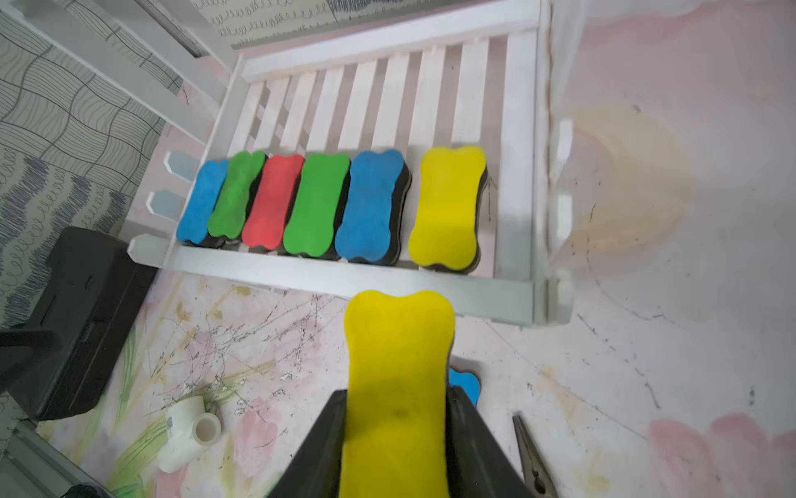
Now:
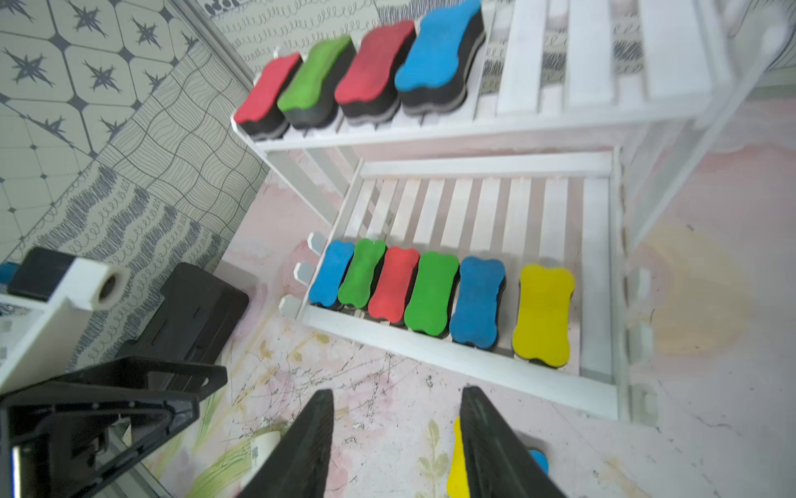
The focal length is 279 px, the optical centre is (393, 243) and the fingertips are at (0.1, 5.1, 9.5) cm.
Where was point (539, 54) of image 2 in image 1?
out of view
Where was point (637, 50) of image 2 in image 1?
out of view
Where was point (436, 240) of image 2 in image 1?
[333, 143]
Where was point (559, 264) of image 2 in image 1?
[471, 145]
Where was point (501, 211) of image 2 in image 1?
[409, 94]
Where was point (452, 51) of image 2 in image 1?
out of view
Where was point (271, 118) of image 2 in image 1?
out of view
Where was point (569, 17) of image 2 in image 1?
out of view
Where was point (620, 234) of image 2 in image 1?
[544, 92]
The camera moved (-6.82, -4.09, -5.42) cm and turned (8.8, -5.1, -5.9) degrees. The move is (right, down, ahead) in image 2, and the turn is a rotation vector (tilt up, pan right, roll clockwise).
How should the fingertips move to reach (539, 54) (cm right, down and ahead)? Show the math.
Same point in image 1: out of view, so can't triangulate
Estimated depth ≈ 15.0 cm
Right of the camera ≈ 7.9 cm
Down from the camera ≈ -9.5 cm
From the fingertips = (right, down, depth) - fingertips = (7.9, -9.5, 15.0) - (0.1, 5.1, 9.5) = (7.8, -14.6, 5.5) cm
Would closing now pinch that exact spot? no
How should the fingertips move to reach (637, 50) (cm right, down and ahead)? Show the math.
Same point in image 1: out of view, so can't triangulate
Estimated depth ≈ 13.8 cm
Right of the camera ≈ 12.1 cm
Down from the camera ≈ -9.0 cm
From the fingertips = (right, down, depth) - fingertips = (12.1, -9.0, 13.8) - (0.1, 5.1, 9.5) = (12.0, -14.1, 4.3) cm
Would closing now pinch that exact spot? no
